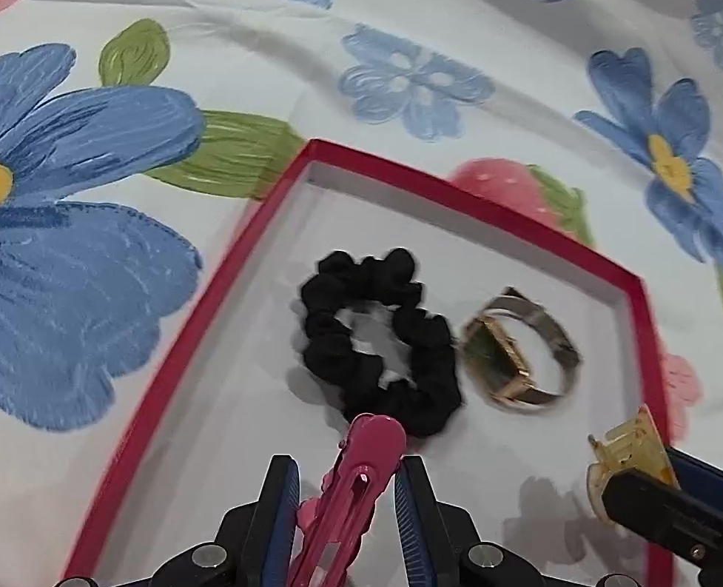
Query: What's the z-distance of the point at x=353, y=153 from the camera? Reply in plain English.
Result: The camera is 23.9 cm from the point at x=353, y=153.
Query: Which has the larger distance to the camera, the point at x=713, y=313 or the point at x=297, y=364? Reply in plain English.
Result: The point at x=713, y=313, by depth.
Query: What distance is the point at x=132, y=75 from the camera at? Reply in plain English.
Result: Around 23.4 cm.
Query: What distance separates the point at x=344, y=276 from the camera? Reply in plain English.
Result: Close to 18.9 cm.
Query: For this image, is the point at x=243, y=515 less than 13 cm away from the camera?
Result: yes
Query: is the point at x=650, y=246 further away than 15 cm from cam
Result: yes
